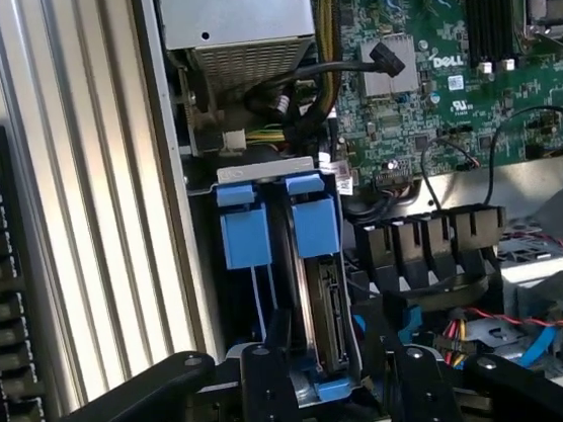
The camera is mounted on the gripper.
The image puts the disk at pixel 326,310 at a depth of 7.9 inches.
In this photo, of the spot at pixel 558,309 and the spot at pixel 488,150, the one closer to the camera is the spot at pixel 558,309.
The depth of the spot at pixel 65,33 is 12.4 inches.
